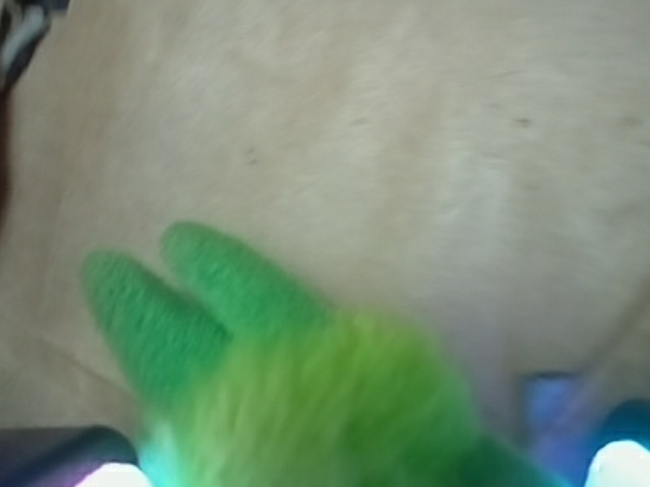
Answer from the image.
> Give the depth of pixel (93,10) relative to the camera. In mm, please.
Approximately 97 millimetres.
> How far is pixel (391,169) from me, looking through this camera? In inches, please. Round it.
Close to 3 inches.
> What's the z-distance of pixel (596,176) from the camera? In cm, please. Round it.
Roughly 8 centimetres.
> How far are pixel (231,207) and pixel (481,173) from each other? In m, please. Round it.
I get 0.04 metres.
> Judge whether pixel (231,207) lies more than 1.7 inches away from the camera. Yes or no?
yes
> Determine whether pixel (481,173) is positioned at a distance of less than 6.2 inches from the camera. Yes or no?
yes
